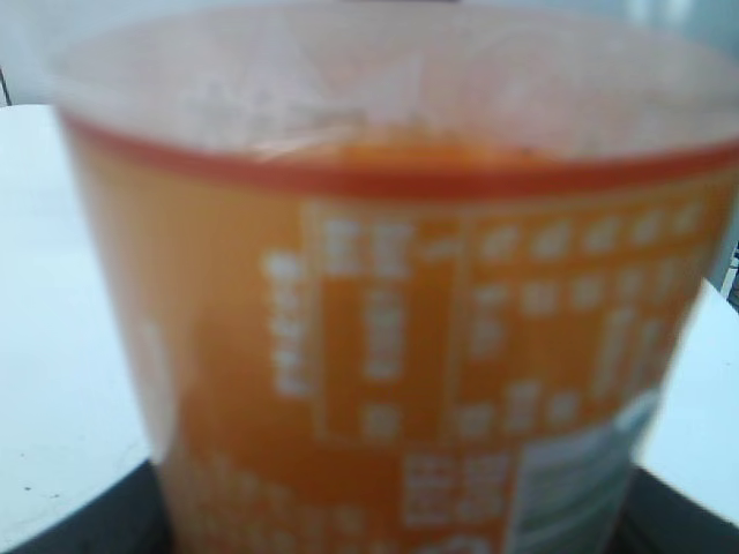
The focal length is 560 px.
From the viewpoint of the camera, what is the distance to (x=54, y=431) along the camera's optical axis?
180 millimetres

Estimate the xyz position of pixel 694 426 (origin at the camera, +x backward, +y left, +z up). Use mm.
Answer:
(-204, -115, -59)

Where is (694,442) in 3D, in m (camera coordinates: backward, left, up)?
(-0.198, -0.111, -0.063)

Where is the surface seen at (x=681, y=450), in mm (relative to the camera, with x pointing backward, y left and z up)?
(-194, -105, -64)

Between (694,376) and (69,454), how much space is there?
22.7 cm

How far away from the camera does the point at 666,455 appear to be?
191 mm

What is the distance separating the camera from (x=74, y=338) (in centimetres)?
21.4

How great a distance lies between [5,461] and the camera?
0.555ft

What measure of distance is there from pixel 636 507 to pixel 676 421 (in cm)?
15.5

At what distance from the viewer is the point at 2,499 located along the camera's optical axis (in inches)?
6.27

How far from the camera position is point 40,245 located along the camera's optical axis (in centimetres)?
25.5

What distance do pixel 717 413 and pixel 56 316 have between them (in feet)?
0.830

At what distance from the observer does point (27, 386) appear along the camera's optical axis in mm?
193

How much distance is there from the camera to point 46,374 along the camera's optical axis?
198 millimetres

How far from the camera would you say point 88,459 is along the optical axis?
175 millimetres
